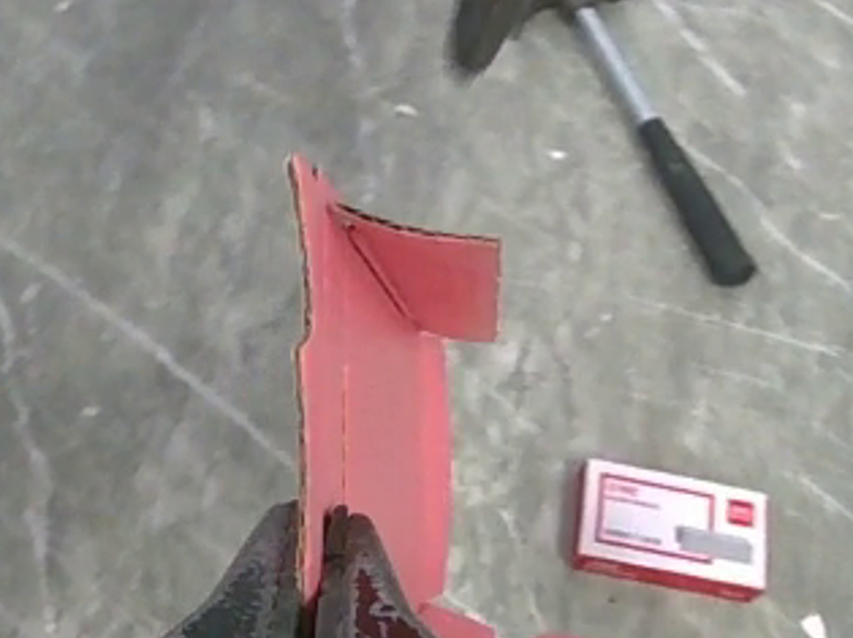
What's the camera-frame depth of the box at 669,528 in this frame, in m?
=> Approximately 0.420 meters
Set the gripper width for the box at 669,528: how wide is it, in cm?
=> Approximately 4.1 centimeters
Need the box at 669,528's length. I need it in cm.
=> Approximately 6.8 centimeters
